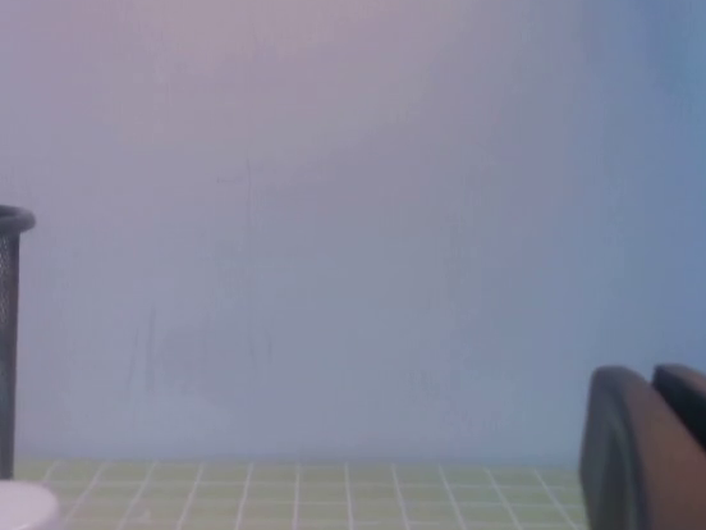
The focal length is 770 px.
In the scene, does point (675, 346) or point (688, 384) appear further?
point (675, 346)

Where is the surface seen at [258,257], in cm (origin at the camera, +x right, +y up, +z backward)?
(-9.4, 0.7, -77.6)

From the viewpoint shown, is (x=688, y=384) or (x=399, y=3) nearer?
(x=688, y=384)

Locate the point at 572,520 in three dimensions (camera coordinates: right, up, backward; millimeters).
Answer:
(194, -226, -684)

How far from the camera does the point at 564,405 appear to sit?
804 millimetres

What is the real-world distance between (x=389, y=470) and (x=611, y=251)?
312 millimetres

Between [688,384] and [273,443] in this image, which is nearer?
[688,384]

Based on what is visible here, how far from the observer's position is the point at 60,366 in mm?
795

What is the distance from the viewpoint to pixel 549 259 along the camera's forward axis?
77.6 cm

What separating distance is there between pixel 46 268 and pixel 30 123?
0.140m

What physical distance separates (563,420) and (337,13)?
467 millimetres

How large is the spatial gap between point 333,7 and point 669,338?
1.530 feet

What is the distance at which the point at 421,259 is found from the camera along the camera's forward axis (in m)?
0.777

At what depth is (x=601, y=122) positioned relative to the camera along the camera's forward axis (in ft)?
2.471

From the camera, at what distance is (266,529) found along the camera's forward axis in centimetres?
64.6

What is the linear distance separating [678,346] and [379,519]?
0.357 metres

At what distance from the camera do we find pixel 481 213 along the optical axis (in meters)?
0.769

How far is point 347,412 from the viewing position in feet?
2.646

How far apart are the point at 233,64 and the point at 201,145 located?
3.23 inches

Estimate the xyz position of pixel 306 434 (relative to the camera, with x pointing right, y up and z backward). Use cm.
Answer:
(-4.9, -17.8, -81.1)

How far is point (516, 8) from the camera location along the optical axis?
738 mm
